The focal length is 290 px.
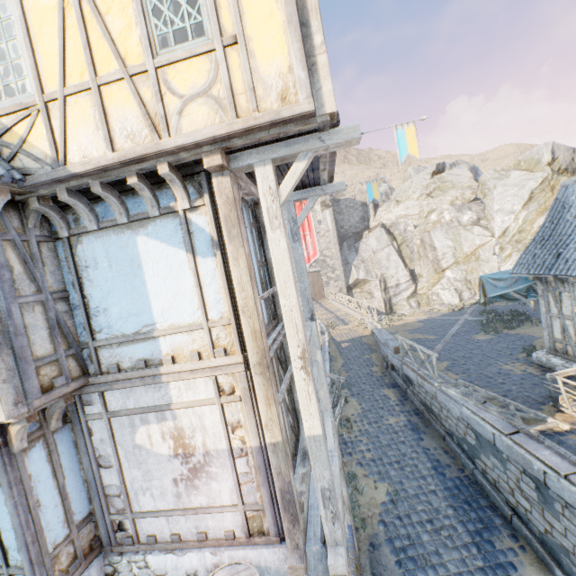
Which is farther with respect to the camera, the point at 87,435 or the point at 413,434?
the point at 413,434

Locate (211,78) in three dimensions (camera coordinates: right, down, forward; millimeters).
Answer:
(-919, -2529, 3480)

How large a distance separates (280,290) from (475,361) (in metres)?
11.5

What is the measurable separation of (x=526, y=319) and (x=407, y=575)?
1411 cm

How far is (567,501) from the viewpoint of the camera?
568 centimetres

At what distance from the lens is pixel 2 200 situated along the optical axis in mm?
3734

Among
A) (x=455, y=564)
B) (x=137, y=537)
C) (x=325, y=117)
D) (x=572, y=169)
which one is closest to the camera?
(x=325, y=117)

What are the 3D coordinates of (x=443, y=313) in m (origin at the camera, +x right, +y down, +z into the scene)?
(10.95, 1.81, 20.31)

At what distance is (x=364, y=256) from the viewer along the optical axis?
1570 inches

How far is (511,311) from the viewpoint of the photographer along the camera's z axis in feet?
55.6

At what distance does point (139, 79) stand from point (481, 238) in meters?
34.2

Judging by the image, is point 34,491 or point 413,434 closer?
point 34,491

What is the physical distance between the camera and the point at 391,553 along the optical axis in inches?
290

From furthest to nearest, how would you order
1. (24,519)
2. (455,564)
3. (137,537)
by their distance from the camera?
(455,564) > (137,537) > (24,519)

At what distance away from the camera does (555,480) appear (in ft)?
19.2

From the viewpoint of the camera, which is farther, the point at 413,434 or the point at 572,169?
the point at 572,169

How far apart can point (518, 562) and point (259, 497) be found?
23.0 feet

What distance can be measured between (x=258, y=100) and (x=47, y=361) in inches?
181

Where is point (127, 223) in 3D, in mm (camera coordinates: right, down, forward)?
(-2454, -983, 4398)

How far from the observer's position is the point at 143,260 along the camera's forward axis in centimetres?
445

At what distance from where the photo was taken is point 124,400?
472 centimetres

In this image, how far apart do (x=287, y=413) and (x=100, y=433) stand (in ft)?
11.6

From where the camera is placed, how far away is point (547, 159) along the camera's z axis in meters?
28.0
